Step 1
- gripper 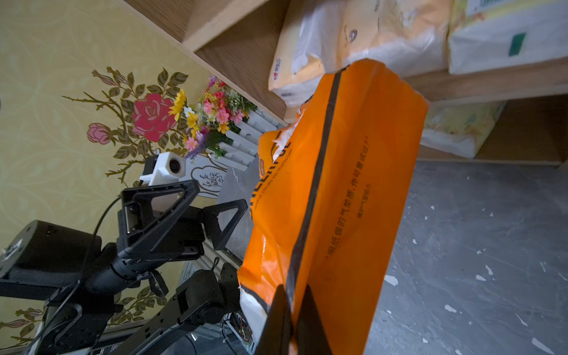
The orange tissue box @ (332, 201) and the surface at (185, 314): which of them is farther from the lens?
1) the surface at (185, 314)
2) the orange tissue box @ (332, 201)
1
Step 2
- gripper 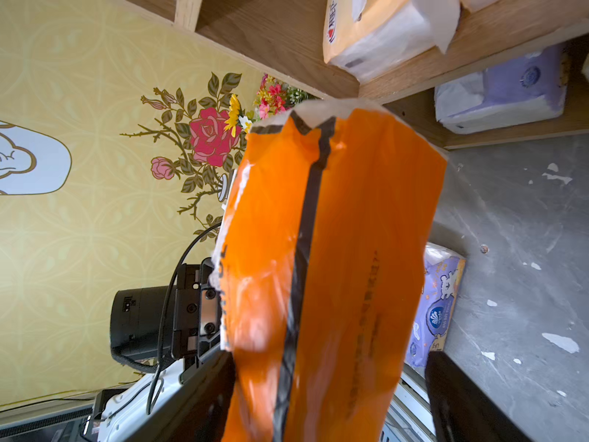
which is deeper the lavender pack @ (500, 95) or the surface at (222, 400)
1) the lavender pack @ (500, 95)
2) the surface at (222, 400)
1
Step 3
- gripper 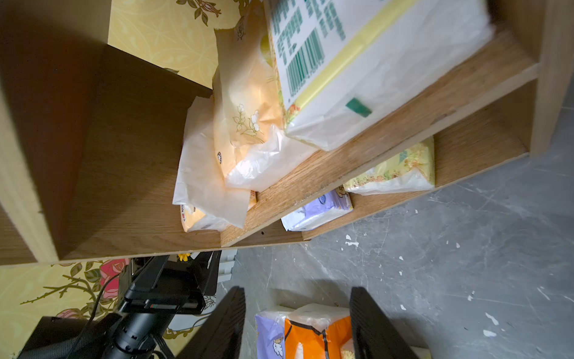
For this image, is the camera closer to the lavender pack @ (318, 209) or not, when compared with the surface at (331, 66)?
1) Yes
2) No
2
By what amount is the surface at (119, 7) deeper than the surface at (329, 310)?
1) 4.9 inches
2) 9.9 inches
1
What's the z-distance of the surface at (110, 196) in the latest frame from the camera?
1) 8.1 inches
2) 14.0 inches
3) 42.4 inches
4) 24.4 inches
1
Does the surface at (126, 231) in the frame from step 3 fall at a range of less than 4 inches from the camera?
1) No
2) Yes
1
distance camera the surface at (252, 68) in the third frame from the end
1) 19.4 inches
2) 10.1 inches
2
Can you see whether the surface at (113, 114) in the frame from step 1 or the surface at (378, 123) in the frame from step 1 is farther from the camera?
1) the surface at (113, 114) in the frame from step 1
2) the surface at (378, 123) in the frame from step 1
1
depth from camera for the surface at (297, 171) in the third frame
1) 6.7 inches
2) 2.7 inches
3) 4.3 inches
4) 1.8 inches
1
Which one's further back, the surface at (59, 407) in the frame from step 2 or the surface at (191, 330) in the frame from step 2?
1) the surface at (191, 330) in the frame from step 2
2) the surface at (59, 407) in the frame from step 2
2
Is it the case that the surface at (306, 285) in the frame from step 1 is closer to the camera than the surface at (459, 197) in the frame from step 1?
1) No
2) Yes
2
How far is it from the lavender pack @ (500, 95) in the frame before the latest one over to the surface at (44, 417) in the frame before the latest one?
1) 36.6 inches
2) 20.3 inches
1
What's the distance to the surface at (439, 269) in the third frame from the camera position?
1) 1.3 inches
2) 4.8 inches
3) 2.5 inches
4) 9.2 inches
4
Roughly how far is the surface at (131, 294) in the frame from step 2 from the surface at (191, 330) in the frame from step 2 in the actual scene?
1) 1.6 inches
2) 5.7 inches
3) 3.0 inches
3
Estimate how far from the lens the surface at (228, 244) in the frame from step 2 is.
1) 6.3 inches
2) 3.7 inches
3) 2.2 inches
2
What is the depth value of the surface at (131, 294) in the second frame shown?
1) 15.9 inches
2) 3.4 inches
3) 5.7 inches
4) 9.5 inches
4
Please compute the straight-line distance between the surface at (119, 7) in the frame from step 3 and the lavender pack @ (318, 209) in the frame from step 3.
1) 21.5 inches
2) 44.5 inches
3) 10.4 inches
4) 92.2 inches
1
